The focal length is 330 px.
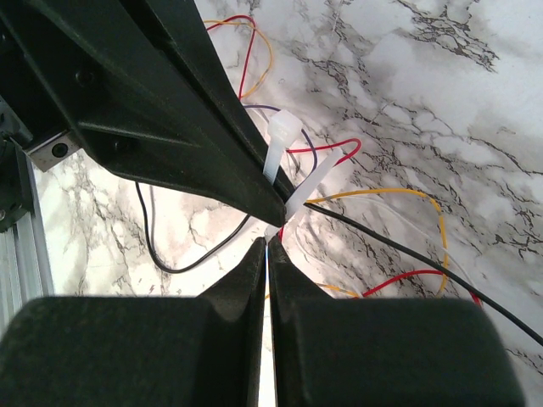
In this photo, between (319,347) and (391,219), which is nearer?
(319,347)

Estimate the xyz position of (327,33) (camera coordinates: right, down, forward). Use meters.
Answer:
(0.043, -0.136, 0.262)

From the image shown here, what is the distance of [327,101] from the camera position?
24.4cm

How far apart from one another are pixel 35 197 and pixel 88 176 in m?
0.080

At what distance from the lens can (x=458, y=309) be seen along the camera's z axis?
0.109 feet

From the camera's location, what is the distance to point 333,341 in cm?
3.1

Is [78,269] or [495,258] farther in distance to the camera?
[78,269]

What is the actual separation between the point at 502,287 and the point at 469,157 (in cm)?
7.6

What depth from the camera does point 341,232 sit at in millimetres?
213

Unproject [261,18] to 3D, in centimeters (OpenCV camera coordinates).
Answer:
(-1.0, -16.7, 29.5)

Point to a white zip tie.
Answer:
(294, 197)

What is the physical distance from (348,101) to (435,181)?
0.084m

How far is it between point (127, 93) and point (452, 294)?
183 mm

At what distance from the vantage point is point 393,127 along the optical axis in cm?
21.9

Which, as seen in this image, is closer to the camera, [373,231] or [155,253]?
[373,231]

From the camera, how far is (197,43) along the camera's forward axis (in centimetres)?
10.0

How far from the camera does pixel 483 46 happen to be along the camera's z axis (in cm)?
21.1

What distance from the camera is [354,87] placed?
239mm
